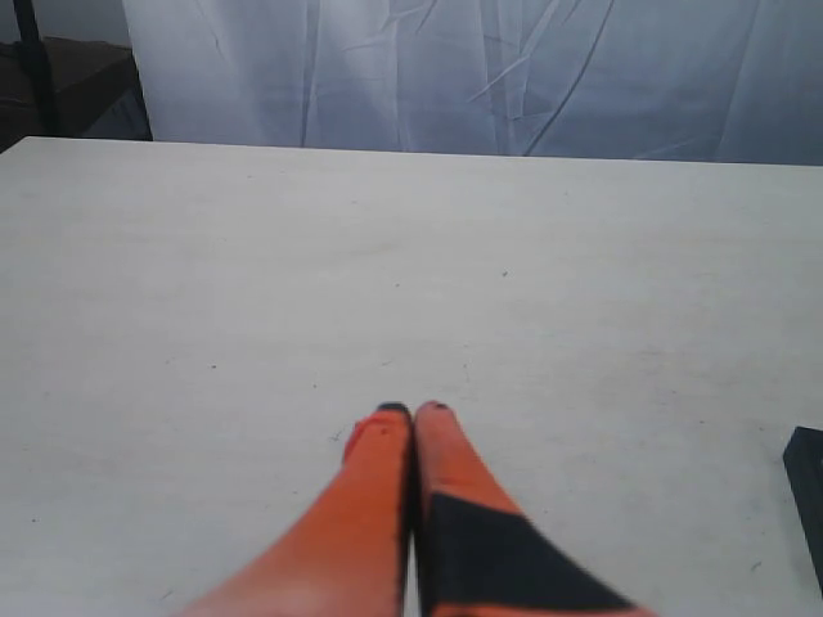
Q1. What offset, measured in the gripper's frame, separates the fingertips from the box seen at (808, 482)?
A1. Right: 19.3 centimetres / down: 13.1 centimetres / forward: 15.7 centimetres

